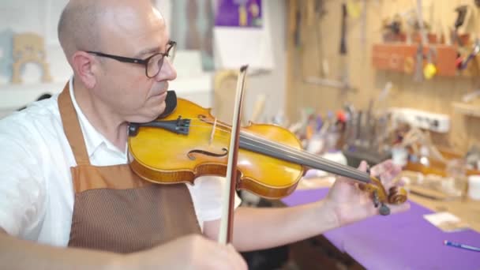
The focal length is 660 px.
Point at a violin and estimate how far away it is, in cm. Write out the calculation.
Position in the image: (256, 159)
Endpoints: (130, 133), (405, 193)
Apparent size = √((405 − 130)² + (193 − 133)²) = 281 px
Actual size ≈ 57.1 cm
Depth = focal length × actual size ÷ apparent size = 660 × 57.1 ÷ 281 = 134.1 cm
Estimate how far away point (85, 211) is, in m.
1.190
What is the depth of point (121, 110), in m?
1.263
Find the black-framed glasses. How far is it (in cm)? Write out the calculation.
Position in the image: (148, 61)
Endpoints: (88, 53), (174, 58)
Apparent size = √((174 − 88)² + (58 − 53)²) = 86 px
Actual size ≈ 16.2 cm
Depth = focal length × actual size ÷ apparent size = 660 × 16.2 ÷ 86 = 124.3 cm
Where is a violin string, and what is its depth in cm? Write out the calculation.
Position in the image: (285, 148)
Endpoints: (190, 125), (367, 175)
Apparent size = √((367 − 190)² + (175 − 125)²) = 184 px
Actual size ≈ 37.8 cm
Depth = focal length × actual size ÷ apparent size = 660 × 37.8 ÷ 184 = 135.6 cm
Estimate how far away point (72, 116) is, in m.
1.258
